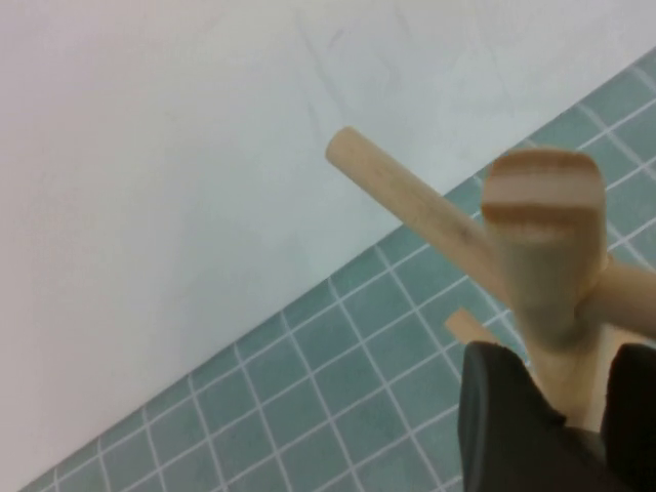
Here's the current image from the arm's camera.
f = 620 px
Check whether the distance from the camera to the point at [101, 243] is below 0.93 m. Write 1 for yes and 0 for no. 1
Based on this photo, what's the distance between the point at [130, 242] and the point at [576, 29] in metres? 0.329 m
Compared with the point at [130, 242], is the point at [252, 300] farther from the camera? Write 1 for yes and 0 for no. 1
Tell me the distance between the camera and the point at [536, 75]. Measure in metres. 0.441 m
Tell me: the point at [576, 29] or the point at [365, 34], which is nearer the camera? The point at [365, 34]
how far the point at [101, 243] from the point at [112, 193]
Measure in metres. 0.039 m
